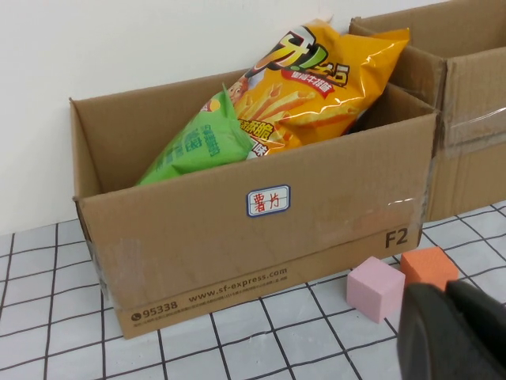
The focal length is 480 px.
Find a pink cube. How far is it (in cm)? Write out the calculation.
Position in the image: (375, 290)
Endpoints: (360, 311), (390, 266)
Span in pixels = sqrt((390 - 360)**2 + (311 - 266)**2) = 54 px
Physical span ~ 4.8 cm
Depth = focal length * physical span / span in pixels = 480 * 4.8 / 54 = 42.7 cm
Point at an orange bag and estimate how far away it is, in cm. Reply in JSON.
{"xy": [310, 89], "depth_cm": 46.5}
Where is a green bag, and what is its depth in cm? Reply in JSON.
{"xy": [211, 142], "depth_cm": 39.5}
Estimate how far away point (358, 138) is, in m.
0.40
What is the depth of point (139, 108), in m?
0.54
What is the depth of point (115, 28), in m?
0.51
